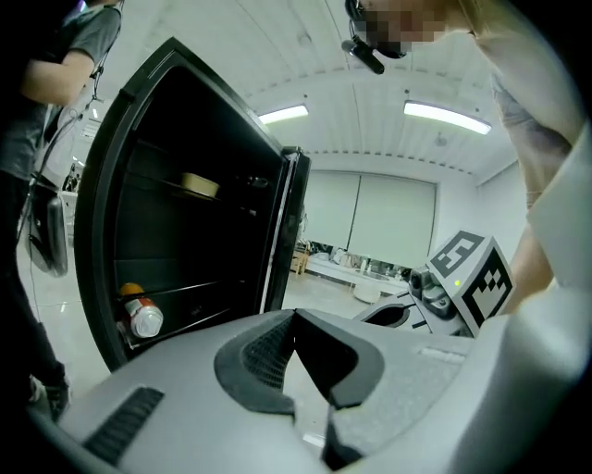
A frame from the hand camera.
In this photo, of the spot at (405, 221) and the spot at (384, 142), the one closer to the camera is the spot at (384, 142).
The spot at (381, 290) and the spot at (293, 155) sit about 3.20 m from each other.
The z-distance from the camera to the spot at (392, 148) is 2.37 m.
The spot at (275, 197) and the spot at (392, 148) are 3.44 m apart.
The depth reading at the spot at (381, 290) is 2.64 m.
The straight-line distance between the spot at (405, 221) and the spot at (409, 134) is 1.87 m.
